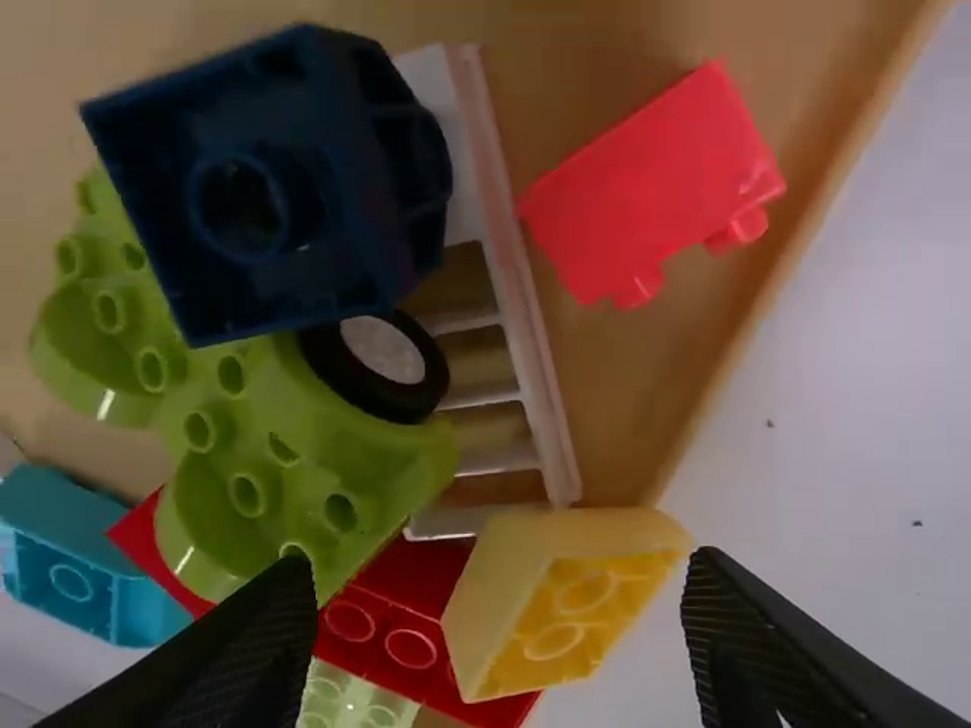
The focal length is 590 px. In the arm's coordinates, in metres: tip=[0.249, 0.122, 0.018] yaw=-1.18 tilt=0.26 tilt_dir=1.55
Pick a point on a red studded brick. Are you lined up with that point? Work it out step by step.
Red studded brick: pixel (411, 648)
Spot straight below the gripper: (516, 541)
Gap right in the picture ≈ -0.029 m
Gap up in the picture ≈ -0.047 m
Picture right, in the arm's axes = (cos(yaw), sin(yaw)) = (cos(-1.18), sin(-1.18)) = (0.381, -0.925)
Picture up, in the arm's axes = (-sin(yaw), cos(yaw)) = (0.925, 0.381)
Move = gap right × picture right + gap up × picture up = -0.029 × (0.381, -0.925) + (-0.047) × (0.925, 0.381) = (-0.055, 0.009) m
Goal = tip + move = (0.249, 0.122) + (-0.055, 0.009) = (0.194, 0.131) m
Distance to move = √((-0.055)² + 0.009²) = 0.056 m
Lined up (within 0.02 m)? 0.056 ≥ 0.02, so no
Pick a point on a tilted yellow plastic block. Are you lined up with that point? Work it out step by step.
Tilted yellow plastic block: pixel (562, 608)
Spot straight below the gripper: (516, 541)
Gap right in the picture ≈ 0.009 m
Gap up in the picture ≈ -0.013 m
Picture right, in the arm's axes = (cos(yaw), sin(yaw)) = (cos(-1.18), sin(-1.18)) = (0.381, -0.925)
Picture up, in the arm's axes = (-sin(yaw), cos(yaw)) = (0.925, 0.381)
Move = gap right × picture right + gap up × picture up = 0.009 × (0.381, -0.925) + (-0.013) × (0.925, 0.381) = (-0.009, -0.013) m
Goal = tip + move = (0.249, 0.122) + (-0.009, -0.013) = (0.240, 0.109) m
Distance to move = √((-0.009)² + (-0.013)²) = 0.016 m
Lined up (within 0.02 m)? 0.016 < 0.02, so yes
